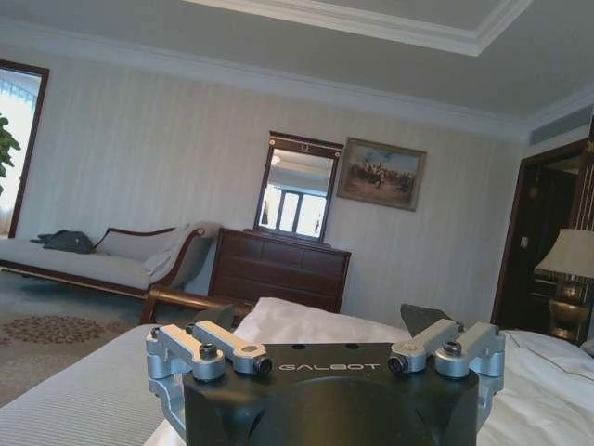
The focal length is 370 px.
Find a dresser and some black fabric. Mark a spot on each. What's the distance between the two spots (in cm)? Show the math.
Dresser: at (258, 265), depth ≈ 315.5 cm
Black fabric: at (65, 241), depth ≈ 329.2 cm
Offset across the image ≈ 178.0 cm
Depth offset = 329.2 − 315.5 = 13.7 cm
Total distance = √(offset across the image² + depth offset²) = √(178.0² + 13.7²) = 178.5 cm
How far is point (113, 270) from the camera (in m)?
2.899
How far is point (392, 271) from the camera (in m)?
3.617
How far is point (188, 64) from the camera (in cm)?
363.6
